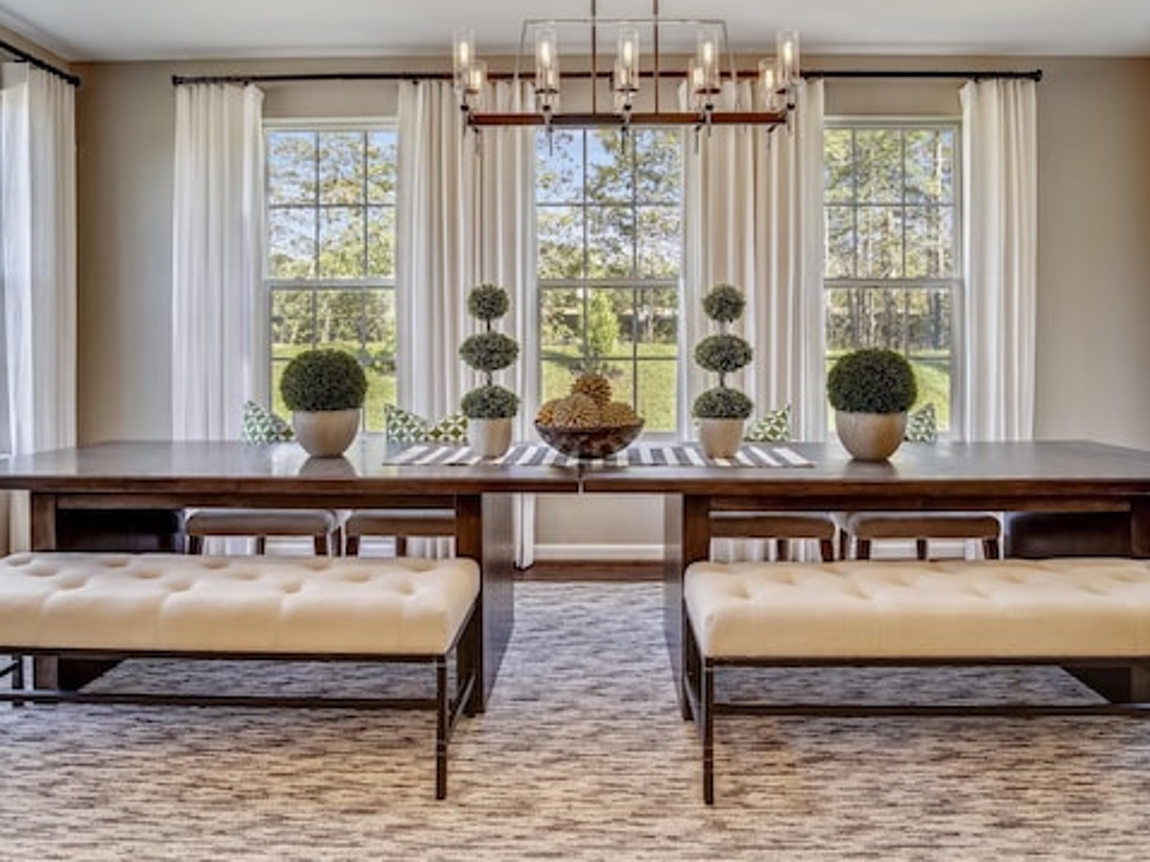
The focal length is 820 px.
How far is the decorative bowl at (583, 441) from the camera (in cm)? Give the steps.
Edge pixels: (537, 431), (643, 428)
Real size ≈ 33.0 cm
Size in the image = √((643 - 537)² + (431 - 428)²) = 106 px
Depth = focal length · real size / size in the image = 820 · 33.0 / 106 = 255.3 cm
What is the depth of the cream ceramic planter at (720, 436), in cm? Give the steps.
Edge pixels: (697, 435), (744, 435)
Real size ≈ 15.7 cm
Size in the image = 744 - 697 = 47 px
Depth = focal length · real size / size in the image = 820 · 15.7 / 47 = 273.9 cm
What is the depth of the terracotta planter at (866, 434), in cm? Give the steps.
Edge pixels: (836, 433), (905, 433)
Real size ≈ 22.5 cm
Size in the image = 905 - 836 = 69 px
Depth = focal length · real size / size in the image = 820 · 22.5 / 69 = 267.4 cm
